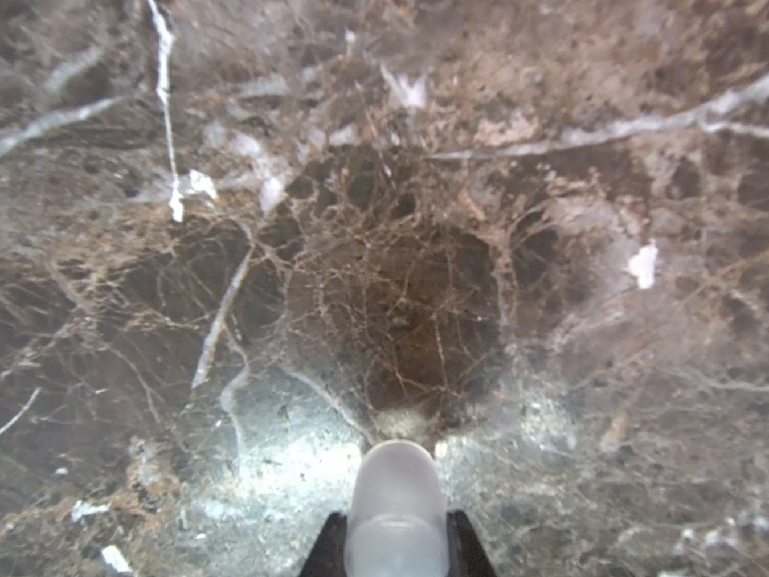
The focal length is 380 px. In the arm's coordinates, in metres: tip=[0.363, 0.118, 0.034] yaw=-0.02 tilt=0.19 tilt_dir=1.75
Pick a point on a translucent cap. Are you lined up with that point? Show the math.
Translucent cap: pixel (397, 491)
Going straight down, the gripper lands at: (389, 502)
Error right in the picture ≈ 0.002 m
Error up in the picture ≈ 0.003 m
Picture right, in the arm's axes = (cos(yaw), sin(yaw)) = (cos(-0.02), sin(-0.02)) = (1.000, -0.020)
Picture up, in the arm's axes = (-sin(yaw), cos(yaw)) = (0.020, 1.000)
Move = error right × picture right + error up × picture up = 0.002 × (1.000, -0.020) + 0.003 × (0.020, 1.000) = (0.002, 0.003) m
Goal = tip + move = (0.363, 0.118) + (0.002, 0.003) = (0.365, 0.121) m
Length of the move = √(0.002² + 0.003²) = 0.004 m
Lined up (within 0.02 m)? 0.004 < 0.02, so yes
